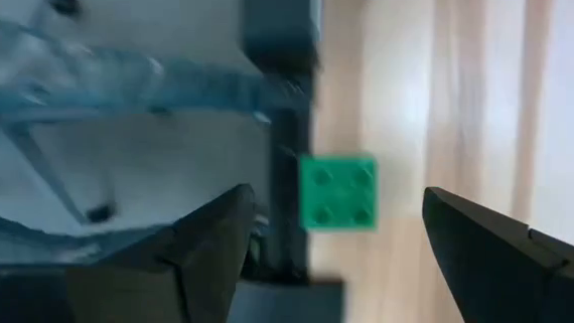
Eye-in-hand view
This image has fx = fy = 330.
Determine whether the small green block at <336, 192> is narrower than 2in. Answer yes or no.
yes
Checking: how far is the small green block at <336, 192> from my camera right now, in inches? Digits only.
5.5
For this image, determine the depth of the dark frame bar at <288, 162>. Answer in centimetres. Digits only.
15.6
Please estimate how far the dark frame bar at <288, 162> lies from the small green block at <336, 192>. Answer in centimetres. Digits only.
3.0
